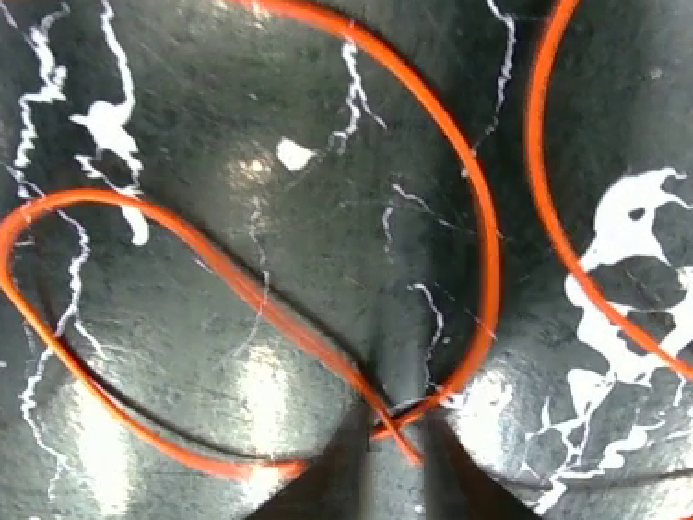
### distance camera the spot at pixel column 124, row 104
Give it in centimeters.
around 12.2 cm

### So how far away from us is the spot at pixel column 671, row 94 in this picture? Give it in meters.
around 0.105 m

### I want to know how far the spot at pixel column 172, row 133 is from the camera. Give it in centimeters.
around 12.3 cm

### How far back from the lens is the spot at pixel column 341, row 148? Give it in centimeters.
around 11.9 cm

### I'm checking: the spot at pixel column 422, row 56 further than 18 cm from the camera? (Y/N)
N

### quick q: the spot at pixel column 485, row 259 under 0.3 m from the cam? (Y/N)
Y

